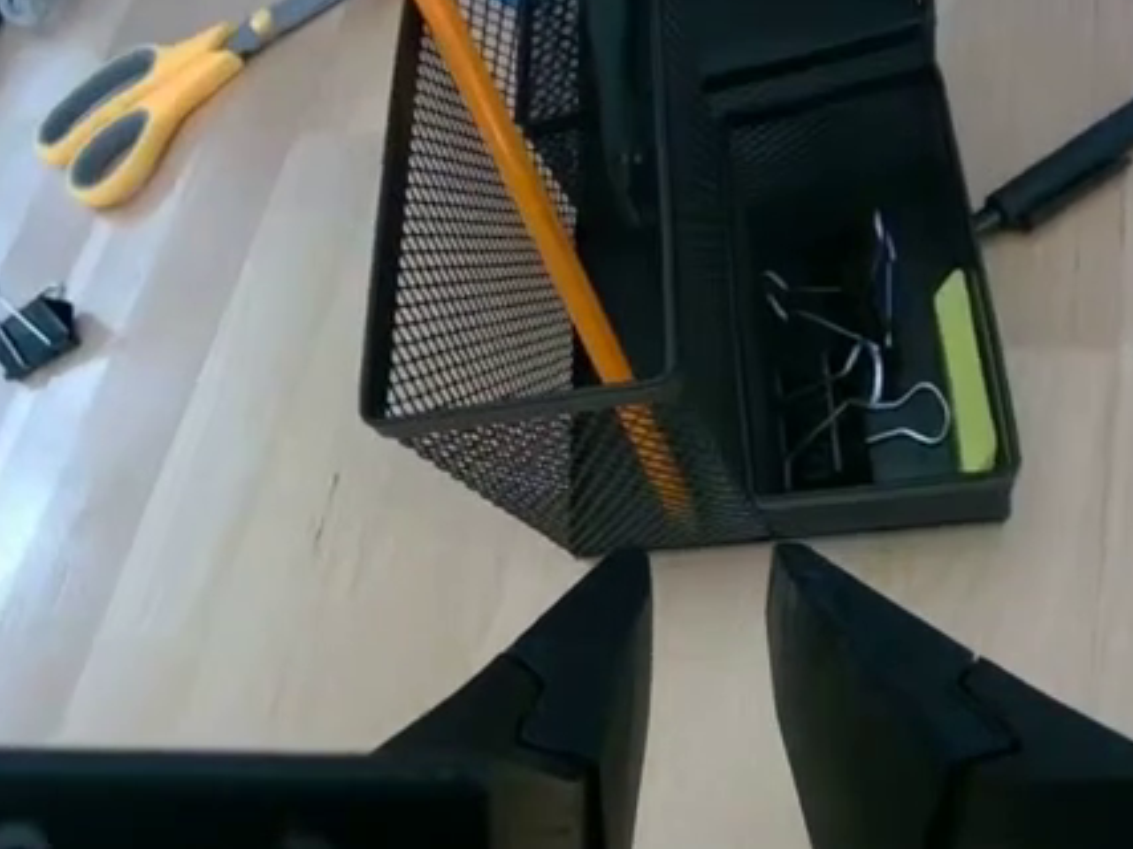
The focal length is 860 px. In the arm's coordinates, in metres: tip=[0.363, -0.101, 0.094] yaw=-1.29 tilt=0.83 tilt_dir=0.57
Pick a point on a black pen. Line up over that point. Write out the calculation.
Black pen: at (1091, 160)
Going straight down, the gripper lands at: (784, 701)
Offset right in the picture ≈ 0.088 m
Offset up in the picture ≈ 0.125 m
Picture right, in the arm's axes = (cos(yaw), sin(yaw)) = (cos(-1.29), sin(-1.29)) = (0.277, -0.961)
Picture up, in the arm's axes = (-sin(yaw), cos(yaw)) = (0.961, 0.277)
Move = offset right · picture right + offset up · picture up = 0.088 · (0.277, -0.961) + 0.125 · (0.961, 0.277) = (0.145, -0.050) m
Target = tip + move = (0.363, -0.101) + (0.145, -0.050) = (0.508, -0.151) m
Length of the move = √(0.145² + (-0.050)²) = 0.153 m
Lined up before moving (within 0.02 m)? 0.153 ≥ 0.02, so no
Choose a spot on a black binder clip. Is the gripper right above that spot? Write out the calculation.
Black binder clip: at (30, 338)
Going straight down, the gripper lands at: (784, 701)
Offset right in the picture ≈ -0.275 m
Offset up in the picture ≈ 0.145 m
Picture right, in the arm's axes = (cos(yaw), sin(yaw)) = (cos(-1.29), sin(-1.29)) = (0.277, -0.961)
Picture up, in the arm's axes = (-sin(yaw), cos(yaw)) = (0.961, 0.277)
Move = offset right · picture right + offset up · picture up = -0.275 · (0.277, -0.961) + 0.145 · (0.961, 0.277) = (0.063, 0.304) m
Target = tip + move = (0.363, -0.101) + (0.063, 0.304) = (0.426, 0.203) m
Length of the move = √(0.063² + 0.304²) = 0.310 m
Lined up (within 0.02 m)? 0.310 ≥ 0.02, so no
